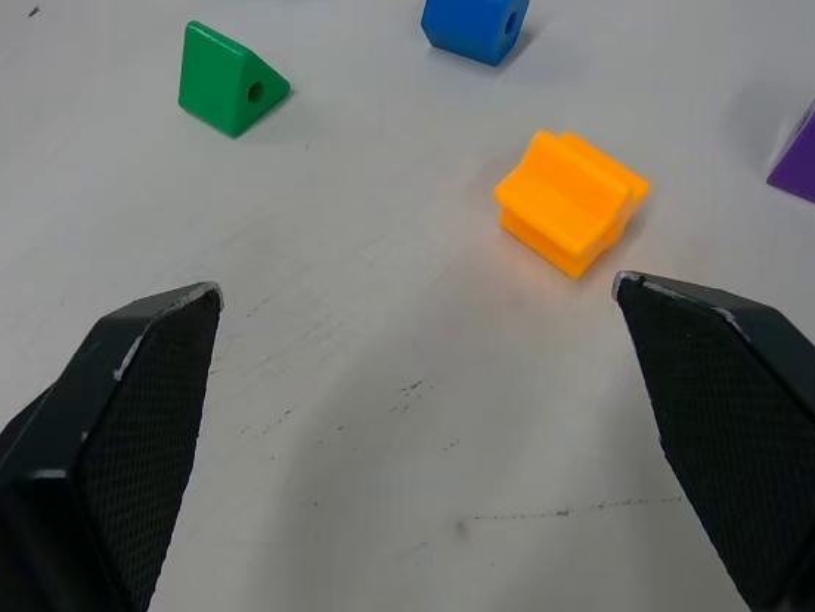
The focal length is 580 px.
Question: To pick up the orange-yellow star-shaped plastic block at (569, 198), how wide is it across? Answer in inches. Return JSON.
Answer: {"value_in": 1.3}

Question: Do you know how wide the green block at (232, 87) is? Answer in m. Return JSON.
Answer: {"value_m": 0.033}

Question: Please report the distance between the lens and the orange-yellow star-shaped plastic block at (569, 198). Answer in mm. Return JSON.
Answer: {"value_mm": 151}

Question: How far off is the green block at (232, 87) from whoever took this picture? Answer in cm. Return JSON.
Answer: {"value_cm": 19.0}

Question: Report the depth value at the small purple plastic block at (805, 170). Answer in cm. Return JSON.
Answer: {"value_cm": 16.5}

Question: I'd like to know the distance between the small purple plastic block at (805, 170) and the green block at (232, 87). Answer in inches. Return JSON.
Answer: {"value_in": 6.9}

